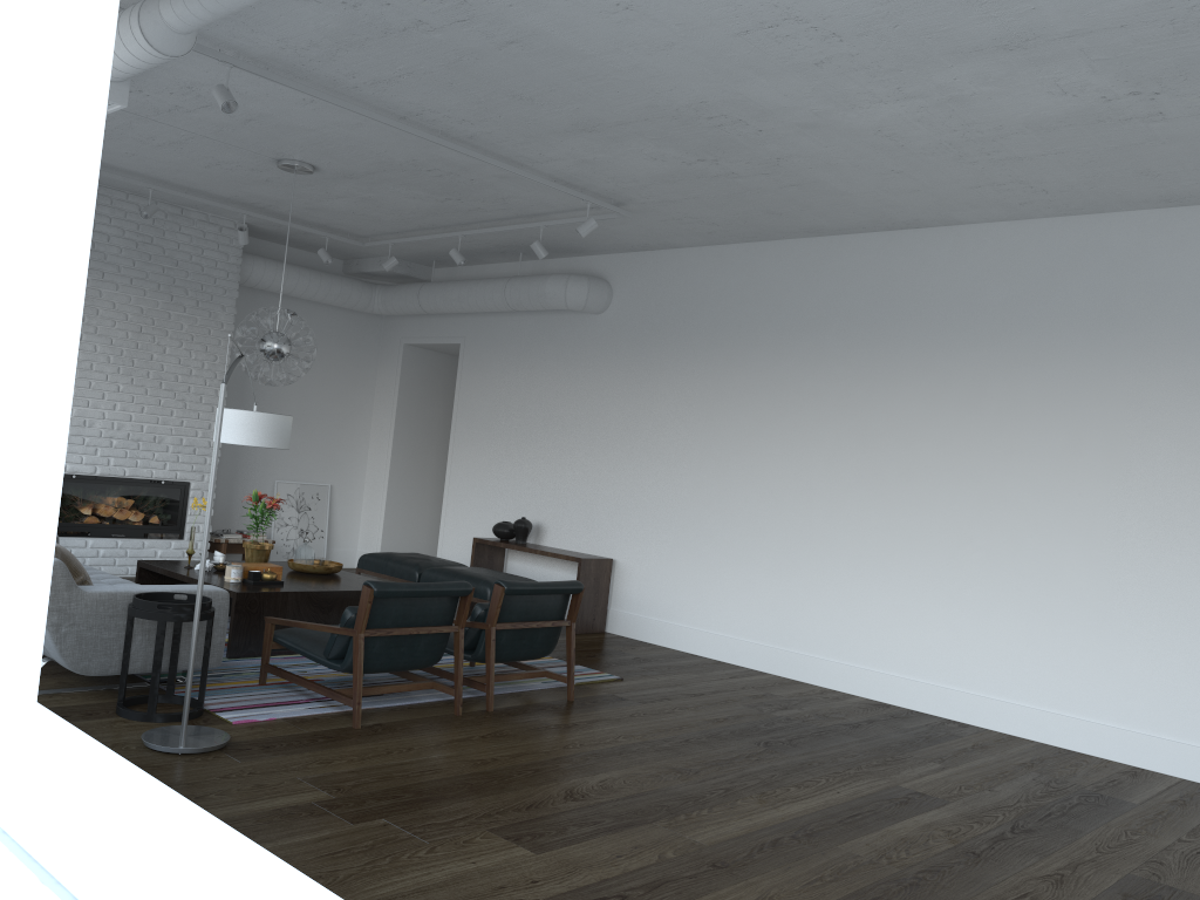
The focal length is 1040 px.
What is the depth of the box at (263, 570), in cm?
670.7
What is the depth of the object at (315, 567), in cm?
738.9
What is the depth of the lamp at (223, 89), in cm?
512.7
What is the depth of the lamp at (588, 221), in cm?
703.6
